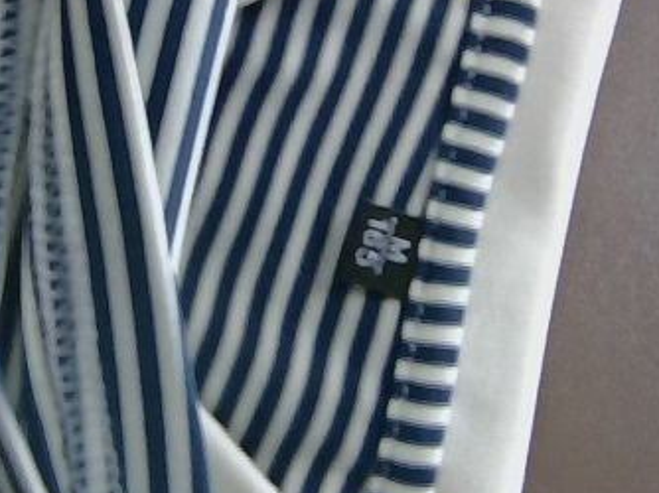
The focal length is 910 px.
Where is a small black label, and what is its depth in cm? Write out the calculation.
Pixel: (379, 243)
Edge pixels: (369, 288), (394, 211)
Span in the image = sqrt((394 - 369)**2 + (288 - 211)**2) = 81 px
True span ~ 1.4 cm
Depth = focal length * true span / span in the image = 910 * 1.4 / 81 = 15.7 cm
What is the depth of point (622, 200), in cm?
18.4
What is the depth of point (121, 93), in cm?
13.2
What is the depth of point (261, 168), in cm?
15.6
